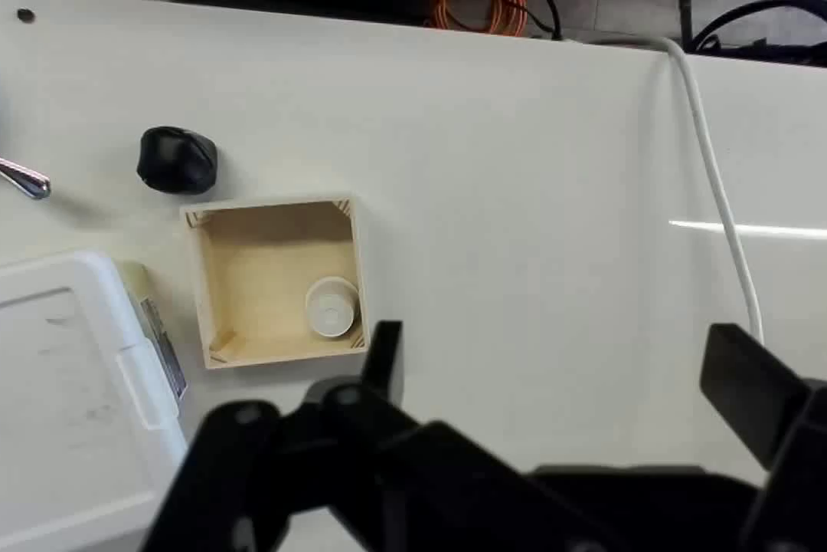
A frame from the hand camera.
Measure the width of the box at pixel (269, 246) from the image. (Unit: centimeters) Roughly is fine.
About 14 cm

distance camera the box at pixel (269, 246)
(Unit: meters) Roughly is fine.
About 0.50 m

